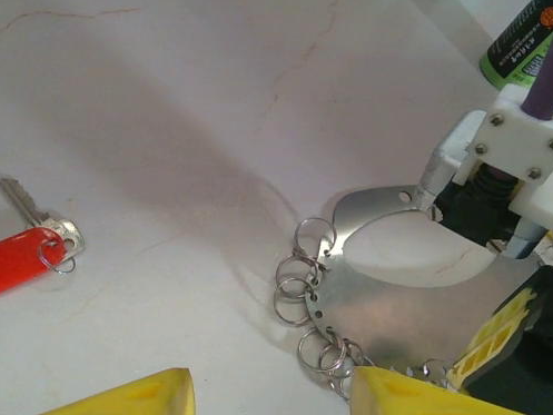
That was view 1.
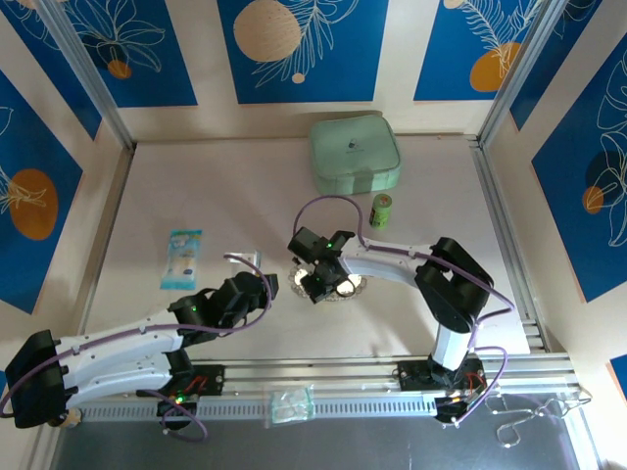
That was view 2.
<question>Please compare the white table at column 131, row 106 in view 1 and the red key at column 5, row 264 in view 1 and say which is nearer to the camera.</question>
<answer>The red key, by the look of it.</answer>
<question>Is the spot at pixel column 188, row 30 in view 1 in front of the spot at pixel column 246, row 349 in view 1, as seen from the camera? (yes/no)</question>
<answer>No.</answer>
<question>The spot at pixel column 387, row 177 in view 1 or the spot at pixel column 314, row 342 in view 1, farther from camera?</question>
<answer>The spot at pixel column 387, row 177 in view 1 is farther.</answer>
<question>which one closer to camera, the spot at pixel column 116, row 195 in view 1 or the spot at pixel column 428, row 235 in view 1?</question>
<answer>The spot at pixel column 116, row 195 in view 1, it seems.</answer>
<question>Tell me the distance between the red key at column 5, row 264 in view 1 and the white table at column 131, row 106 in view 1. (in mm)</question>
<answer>It comes to 112 mm.</answer>
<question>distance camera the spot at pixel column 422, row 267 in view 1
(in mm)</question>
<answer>259 mm or so.</answer>
